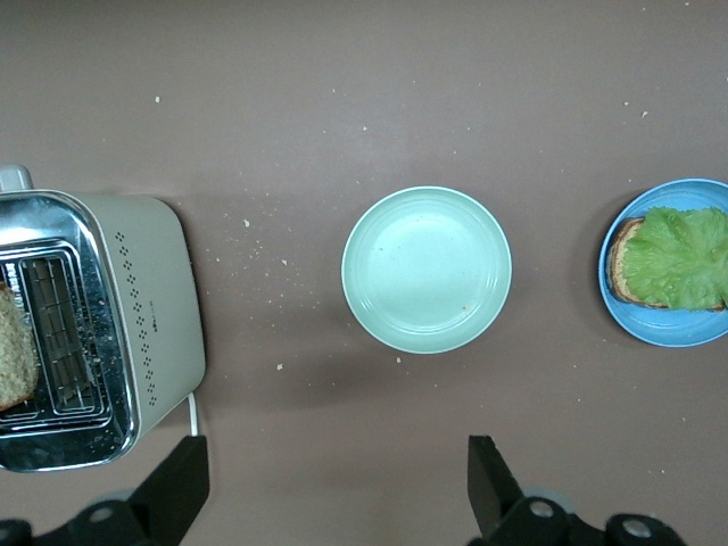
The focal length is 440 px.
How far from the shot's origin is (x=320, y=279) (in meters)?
0.548

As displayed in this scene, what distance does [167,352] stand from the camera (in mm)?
455

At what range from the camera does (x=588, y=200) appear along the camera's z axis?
52.6 centimetres

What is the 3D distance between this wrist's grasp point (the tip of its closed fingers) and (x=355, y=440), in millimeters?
441

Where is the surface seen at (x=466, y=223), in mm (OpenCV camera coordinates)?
(117, -64, 521)

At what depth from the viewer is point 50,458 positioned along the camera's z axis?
0.393 meters

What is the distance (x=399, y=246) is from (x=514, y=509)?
438 millimetres

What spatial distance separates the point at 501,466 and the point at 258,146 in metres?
0.483

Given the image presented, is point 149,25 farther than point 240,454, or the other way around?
point 240,454

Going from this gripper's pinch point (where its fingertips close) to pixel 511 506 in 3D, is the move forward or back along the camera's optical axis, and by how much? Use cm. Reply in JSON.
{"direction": "back", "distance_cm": 5.3}

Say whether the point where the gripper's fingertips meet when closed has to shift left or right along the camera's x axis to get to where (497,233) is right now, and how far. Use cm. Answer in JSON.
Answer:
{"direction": "right", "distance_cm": 16.1}

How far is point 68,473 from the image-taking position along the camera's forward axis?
59.7cm

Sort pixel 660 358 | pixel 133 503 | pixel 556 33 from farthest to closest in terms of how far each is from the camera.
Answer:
pixel 660 358 > pixel 556 33 > pixel 133 503

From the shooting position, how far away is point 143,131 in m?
0.527

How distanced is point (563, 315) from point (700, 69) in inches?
12.57

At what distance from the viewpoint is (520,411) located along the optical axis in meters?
0.566

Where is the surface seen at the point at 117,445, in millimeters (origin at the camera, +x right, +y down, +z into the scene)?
(-225, 151, 394)

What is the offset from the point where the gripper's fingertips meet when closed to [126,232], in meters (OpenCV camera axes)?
(-0.214, -0.104, 0.244)

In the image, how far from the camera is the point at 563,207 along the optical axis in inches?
20.79

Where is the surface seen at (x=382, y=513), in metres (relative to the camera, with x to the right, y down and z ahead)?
(0.020, 0.319, 0.593)

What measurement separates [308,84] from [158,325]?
317mm

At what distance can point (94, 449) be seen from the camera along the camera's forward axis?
39.2 centimetres

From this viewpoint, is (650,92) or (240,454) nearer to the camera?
(650,92)

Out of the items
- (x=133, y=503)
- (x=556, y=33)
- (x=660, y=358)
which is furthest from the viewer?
(x=660, y=358)

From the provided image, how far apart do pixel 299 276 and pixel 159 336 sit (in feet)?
0.576

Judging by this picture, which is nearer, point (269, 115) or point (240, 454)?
point (269, 115)

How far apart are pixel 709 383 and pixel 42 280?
75.1cm
